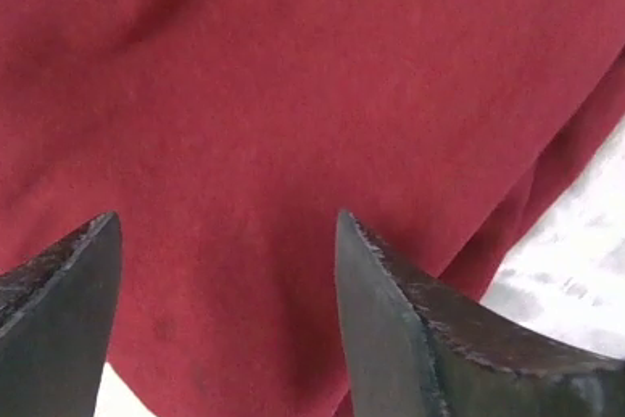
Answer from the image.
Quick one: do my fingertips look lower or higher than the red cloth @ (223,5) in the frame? lower
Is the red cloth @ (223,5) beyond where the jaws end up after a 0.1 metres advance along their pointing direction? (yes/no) no
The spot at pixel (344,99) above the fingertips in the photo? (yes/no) yes
